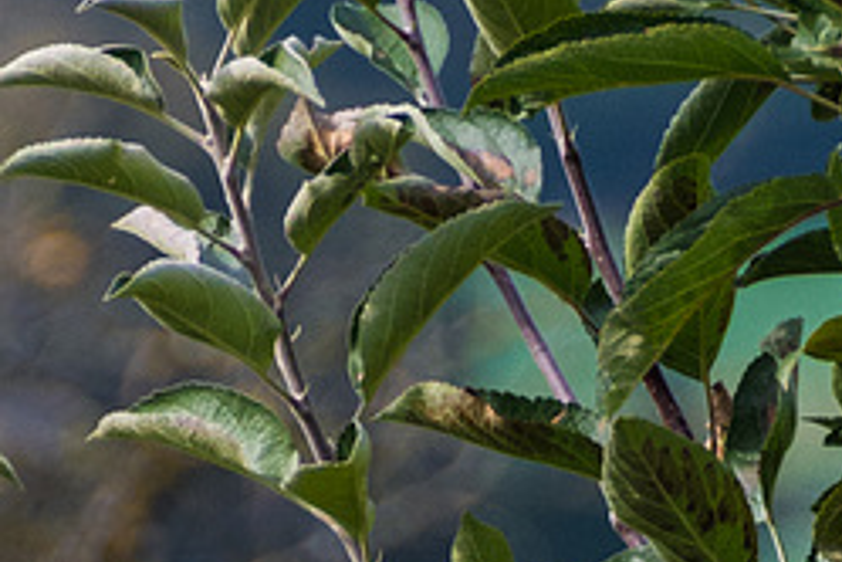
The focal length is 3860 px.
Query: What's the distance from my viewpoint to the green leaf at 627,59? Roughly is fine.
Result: roughly 114 centimeters
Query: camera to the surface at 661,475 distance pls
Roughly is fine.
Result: roughly 118 centimeters
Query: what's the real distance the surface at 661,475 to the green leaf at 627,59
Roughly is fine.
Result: roughly 13 centimeters
